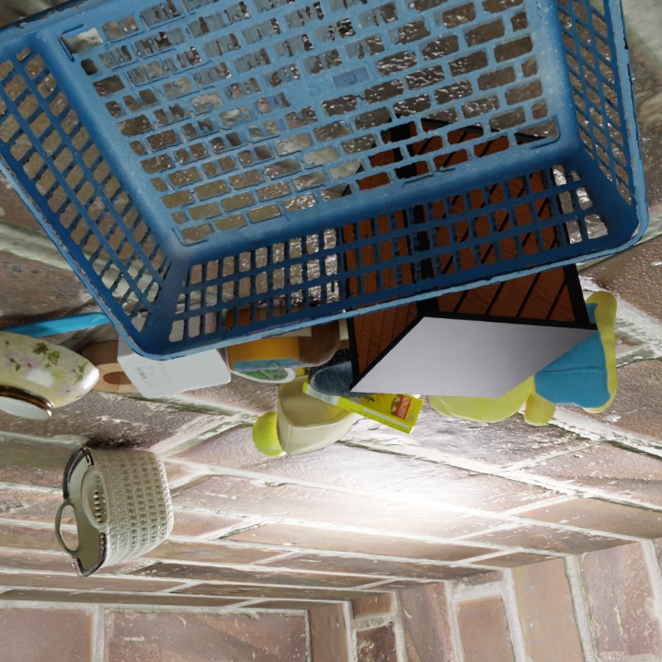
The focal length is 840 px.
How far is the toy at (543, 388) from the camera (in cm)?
94.4
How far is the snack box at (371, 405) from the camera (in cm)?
105.5
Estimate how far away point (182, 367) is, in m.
0.884
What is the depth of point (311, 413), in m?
1.097
